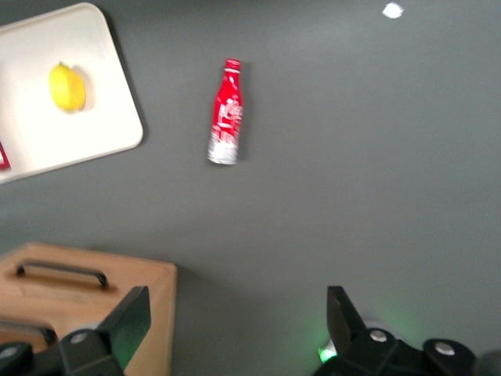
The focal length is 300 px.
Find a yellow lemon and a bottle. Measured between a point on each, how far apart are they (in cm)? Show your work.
Yellow lemon: pixel (66, 85), depth ~ 51.9 cm
Bottle: pixel (227, 117), depth ~ 54.3 cm
Gap across the image ~ 28.2 cm
Depth gap = 54.3 - 51.9 = 2.4 cm
Total distance = sqrt(gap across the image**2 + depth gap**2) = sqrt(28.2**2 + 2.4**2) = 28.3 cm
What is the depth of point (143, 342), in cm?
52.1
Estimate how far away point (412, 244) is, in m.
0.630
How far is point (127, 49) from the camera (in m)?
0.549
